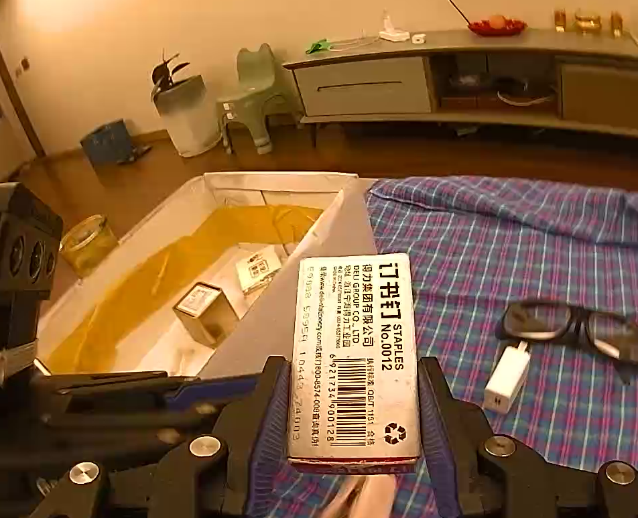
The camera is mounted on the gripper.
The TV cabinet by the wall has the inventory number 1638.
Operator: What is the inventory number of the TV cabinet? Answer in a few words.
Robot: 1638
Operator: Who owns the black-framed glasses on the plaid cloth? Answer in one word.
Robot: Unknown
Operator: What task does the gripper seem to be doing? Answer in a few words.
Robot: moving small boxes, perhaps sorting them
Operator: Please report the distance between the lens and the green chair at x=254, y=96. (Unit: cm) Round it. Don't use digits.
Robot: One hundred ninety-seven centimetres
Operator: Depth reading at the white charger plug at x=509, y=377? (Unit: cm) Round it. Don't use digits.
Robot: Twenty-eight centimetres
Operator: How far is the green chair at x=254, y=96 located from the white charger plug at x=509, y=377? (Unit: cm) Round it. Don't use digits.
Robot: One hundred ninety-nine centimetres
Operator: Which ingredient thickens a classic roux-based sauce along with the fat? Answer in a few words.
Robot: wheat flour
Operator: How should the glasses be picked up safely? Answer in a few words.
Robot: gently by the frame, avoiding the lenses
